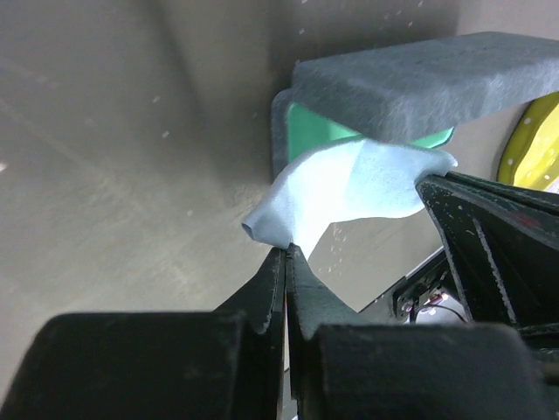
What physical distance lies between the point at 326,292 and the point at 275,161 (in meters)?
0.115

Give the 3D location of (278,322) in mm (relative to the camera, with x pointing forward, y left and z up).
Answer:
(72, 1, -24)

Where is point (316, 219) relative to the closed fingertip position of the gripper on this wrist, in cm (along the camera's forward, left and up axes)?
(1.7, -1.5, 1.5)

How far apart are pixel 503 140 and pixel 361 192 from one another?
0.285 meters

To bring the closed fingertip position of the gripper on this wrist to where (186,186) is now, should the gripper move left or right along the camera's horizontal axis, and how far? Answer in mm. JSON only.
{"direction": "left", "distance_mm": 52}

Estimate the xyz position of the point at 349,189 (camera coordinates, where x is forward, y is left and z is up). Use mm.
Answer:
(176, -34, 11)

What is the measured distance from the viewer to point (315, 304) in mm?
84

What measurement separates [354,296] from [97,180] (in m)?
0.284

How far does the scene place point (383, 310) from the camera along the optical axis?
424mm

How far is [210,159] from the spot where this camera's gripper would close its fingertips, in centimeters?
6.7

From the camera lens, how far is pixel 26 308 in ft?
0.537

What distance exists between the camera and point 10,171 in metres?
0.131

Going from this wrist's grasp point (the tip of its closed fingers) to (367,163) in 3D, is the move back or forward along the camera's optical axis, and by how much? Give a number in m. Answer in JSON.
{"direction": "forward", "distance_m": 0.022}

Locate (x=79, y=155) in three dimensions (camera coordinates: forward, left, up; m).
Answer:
(0.142, 0.086, 0.023)

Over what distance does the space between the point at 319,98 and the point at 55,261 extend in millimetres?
143

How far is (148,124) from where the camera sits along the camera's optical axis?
15.1 cm

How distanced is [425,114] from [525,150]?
12.52 inches

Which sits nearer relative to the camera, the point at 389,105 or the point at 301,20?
the point at 389,105

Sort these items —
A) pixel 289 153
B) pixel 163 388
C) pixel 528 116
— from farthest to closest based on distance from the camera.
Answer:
1. pixel 528 116
2. pixel 289 153
3. pixel 163 388

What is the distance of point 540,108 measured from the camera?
350mm

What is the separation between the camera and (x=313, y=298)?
0.290 feet

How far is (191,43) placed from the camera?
143 millimetres

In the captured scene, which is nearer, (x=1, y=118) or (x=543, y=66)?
(x=1, y=118)

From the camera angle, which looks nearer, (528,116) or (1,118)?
(1,118)

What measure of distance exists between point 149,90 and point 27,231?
80mm

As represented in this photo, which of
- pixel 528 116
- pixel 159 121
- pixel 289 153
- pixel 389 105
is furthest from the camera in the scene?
pixel 528 116

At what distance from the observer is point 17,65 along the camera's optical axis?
0.380ft
